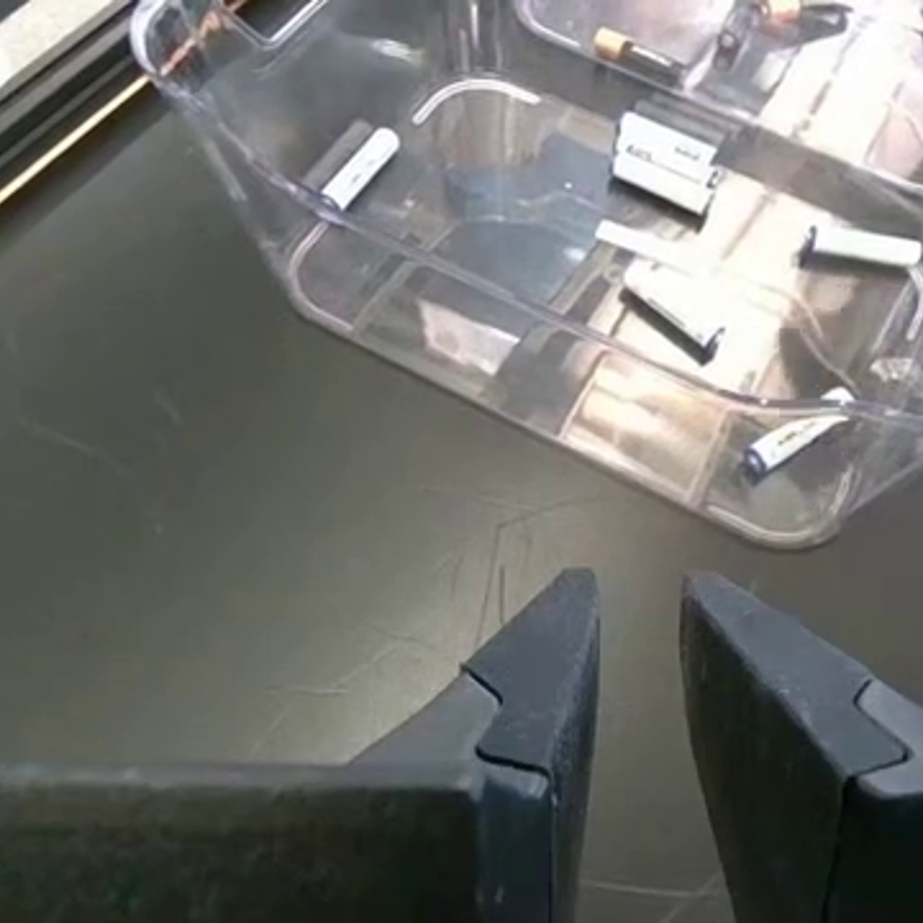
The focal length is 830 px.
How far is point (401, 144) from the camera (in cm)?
33.8
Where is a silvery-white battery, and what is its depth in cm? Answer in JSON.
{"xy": [773, 449], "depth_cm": 28.1}
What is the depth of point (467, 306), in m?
0.31
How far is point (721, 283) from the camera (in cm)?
31.5
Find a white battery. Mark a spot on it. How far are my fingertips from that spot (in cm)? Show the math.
Where the fingertips would meet: at (638, 615), depth: about 11.0 cm
White battery: at (842, 242), depth: about 31.9 cm
Ahead = object depth - fingertip depth = 31.9 - 11.0 = 20.9 cm
Right of the fingertips: about 9.8 cm
Down from the fingertips: about -10.7 cm
Distance = sqrt(ahead^2 + right^2 + down^2) = sqrt(20.9^2 + 9.8^2 + (-10.7)^2) = 25.4 cm
